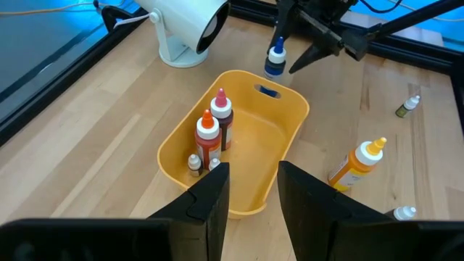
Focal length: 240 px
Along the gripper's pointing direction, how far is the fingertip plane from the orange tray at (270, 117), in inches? 11.6 in forward.
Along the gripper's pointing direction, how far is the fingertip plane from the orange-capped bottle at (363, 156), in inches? 6.4 in forward.
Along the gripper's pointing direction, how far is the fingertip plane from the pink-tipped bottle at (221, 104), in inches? 7.7 in forward.
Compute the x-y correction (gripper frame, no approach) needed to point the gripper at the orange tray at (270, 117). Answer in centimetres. It's 5.1 cm right and 5.8 cm down in the gripper's frame.
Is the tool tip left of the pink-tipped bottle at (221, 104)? no
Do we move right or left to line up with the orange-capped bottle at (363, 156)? Hmm, right.
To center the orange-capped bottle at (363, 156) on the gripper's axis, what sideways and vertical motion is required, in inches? Move 5.8 in right and 2.7 in down.
